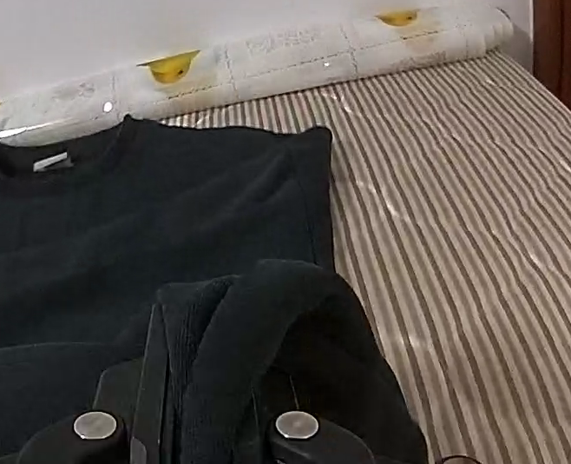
- Given the spot at pixel (x=45, y=292) and the spot at pixel (x=340, y=153), return the one farther from the camera. Tell me briefly.
- Farther: the spot at pixel (x=340, y=153)
- What distance is the spot at pixel (x=514, y=155) from the camera at (millimetres)? Tell me briefly.
- Close to 398 mm.
- Distance of the spot at pixel (x=45, y=292) relative to the spot at pixel (x=329, y=128) (millimetres)? Tell me briefly.
- Approximately 274 mm.
- Estimate depth: the spot at pixel (x=329, y=128). I need it in millimetres. Tell me briefly.
- Estimated at 468 mm.
- the depth at the spot at pixel (x=495, y=64) (millimetres)? Tell me briefly.
- Depth: 510 mm.
- How distant is the spot at pixel (x=119, y=29) from the spot at pixel (x=340, y=153) (millimetres)? Answer in a sentence.
- They're about 281 mm apart.
